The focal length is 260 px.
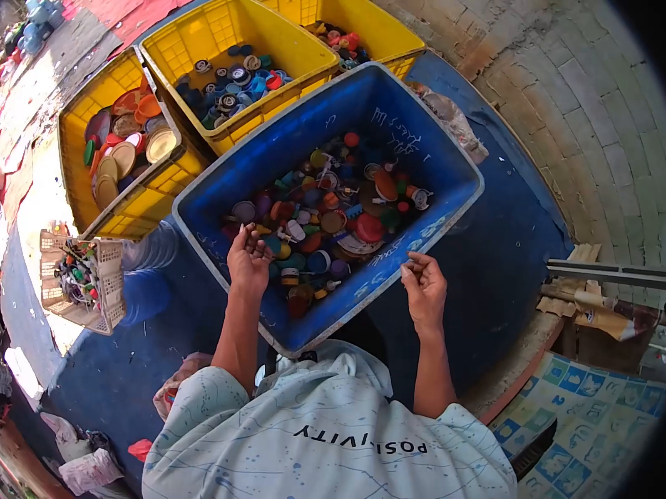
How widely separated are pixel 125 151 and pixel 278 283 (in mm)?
668

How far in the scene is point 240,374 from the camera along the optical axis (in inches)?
14.13

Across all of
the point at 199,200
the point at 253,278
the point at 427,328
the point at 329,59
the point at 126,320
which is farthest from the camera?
the point at 126,320

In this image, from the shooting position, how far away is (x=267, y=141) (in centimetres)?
53.6

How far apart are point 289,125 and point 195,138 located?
41.2cm

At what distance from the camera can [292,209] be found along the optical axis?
2.509ft

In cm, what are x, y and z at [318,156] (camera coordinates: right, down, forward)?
(-4.5, -31.0, 81.0)

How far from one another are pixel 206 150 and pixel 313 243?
0.506 m

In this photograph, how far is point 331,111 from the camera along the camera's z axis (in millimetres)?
626

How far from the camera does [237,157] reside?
19.69 inches

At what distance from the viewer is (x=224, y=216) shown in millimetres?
658

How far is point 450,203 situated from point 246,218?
0.587m

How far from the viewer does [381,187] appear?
2.548ft

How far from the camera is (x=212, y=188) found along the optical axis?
0.519 metres

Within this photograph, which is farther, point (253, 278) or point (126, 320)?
point (126, 320)

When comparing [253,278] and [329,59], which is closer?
[253,278]

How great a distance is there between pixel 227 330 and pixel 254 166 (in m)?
0.401

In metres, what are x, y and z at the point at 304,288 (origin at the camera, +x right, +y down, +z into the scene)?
(-0.089, 0.123, 0.787)

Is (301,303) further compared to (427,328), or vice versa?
(301,303)

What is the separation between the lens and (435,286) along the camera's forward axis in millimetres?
369

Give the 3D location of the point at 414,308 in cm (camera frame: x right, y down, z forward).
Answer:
(12.5, 8.8, 37.0)

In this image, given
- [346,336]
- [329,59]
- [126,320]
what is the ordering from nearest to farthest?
[329,59] < [126,320] < [346,336]

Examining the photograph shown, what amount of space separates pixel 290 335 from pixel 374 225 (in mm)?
432
